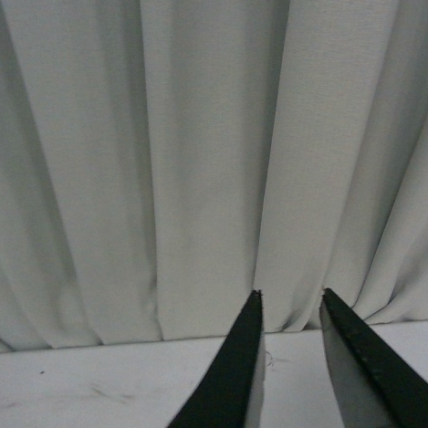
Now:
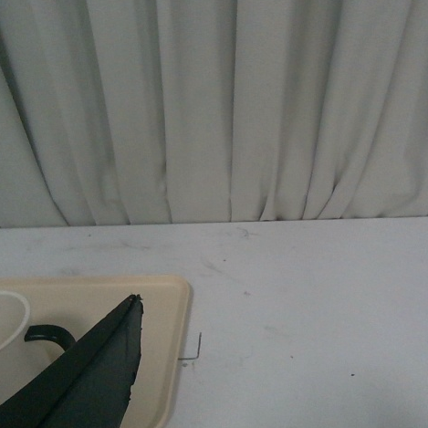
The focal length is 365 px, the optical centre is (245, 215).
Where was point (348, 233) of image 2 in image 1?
[407, 351]
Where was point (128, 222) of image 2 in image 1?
[100, 343]
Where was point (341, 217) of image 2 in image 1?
[391, 322]
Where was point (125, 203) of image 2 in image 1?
[95, 326]
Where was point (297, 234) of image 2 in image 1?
hidden
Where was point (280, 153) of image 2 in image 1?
[328, 263]
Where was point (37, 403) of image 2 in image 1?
on the gripper
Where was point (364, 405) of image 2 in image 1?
out of view
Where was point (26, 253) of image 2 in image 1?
out of view
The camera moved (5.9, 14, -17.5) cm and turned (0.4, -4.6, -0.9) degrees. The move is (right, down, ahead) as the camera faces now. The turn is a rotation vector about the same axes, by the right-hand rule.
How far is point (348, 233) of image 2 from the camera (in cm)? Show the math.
Same point in image 1: (407, 351)
Lens distortion: small
Corrected for the turn = (407, 351) rotated by (-0.4, 4.6, 0.9) degrees = (442, 362)
Disparity in y = 362 − 233 = 129 px
Pixels from centre = 362 − 215 = 147 px
Depth = (focal length × move down − pixels from centre × move ahead) / disparity = (365 × 14 − 147 × (-17.5)) / 129 = (5110 − (-2572.5)) / 129 = 7682.5 / 129 = 59.6 cm
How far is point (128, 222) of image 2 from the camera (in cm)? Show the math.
Same point in image 1: (100, 343)
Lens distortion: small
Corrected for the turn = (100, 343) rotated by (-0.4, 4.6, 0.9) degrees = (131, 340)
Disparity in y = 340 − 222 = 118 px
Pixels from centre = 340 − 215 = 125 px
Depth = (focal length × move down − pixels from centre × move ahead) / disparity = (365 × 14 − 125 × (-17.5)) / 118 = (5110 − (-2187.5)) / 118 = 7297.5 / 118 = 61.8 cm
